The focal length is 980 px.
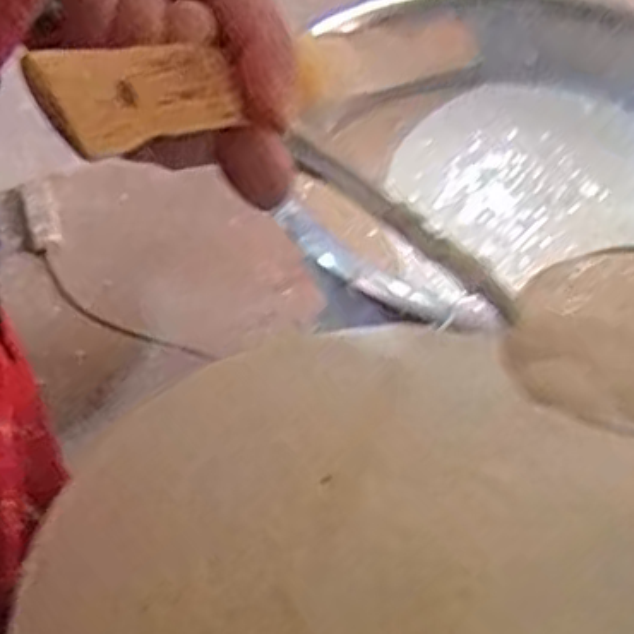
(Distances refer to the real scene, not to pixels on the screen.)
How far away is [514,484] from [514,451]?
2.8cm

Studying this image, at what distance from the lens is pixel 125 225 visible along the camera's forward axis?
1.93 meters

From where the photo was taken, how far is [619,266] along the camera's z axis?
421mm

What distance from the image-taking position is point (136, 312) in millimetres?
1807

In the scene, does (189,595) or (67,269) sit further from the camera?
(67,269)

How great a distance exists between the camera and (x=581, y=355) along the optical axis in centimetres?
38.2

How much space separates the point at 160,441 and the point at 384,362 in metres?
0.14

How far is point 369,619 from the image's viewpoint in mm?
446

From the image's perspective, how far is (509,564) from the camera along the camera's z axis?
467 millimetres

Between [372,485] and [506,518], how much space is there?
0.07 m

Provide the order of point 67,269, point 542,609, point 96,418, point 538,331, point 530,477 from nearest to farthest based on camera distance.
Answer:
point 538,331, point 542,609, point 530,477, point 96,418, point 67,269

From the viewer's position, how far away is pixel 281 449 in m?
0.52

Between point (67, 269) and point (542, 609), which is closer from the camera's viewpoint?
point (542, 609)

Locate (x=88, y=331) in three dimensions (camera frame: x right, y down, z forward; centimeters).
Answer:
(-41.0, 3.0, 176.6)

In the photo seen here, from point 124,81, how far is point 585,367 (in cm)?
21.1

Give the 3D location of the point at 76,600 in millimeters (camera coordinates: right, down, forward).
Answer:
(-118, 139, 462)

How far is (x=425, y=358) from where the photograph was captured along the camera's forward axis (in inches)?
23.38

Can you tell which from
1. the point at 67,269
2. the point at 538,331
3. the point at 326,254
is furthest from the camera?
the point at 67,269

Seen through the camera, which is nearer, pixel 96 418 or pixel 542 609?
pixel 542 609

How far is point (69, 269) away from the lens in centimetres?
184.1

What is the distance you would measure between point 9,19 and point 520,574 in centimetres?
32.8

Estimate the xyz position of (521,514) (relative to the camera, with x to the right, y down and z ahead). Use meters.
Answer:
(0.104, 0.101, 0.491)

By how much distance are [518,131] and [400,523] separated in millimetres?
677
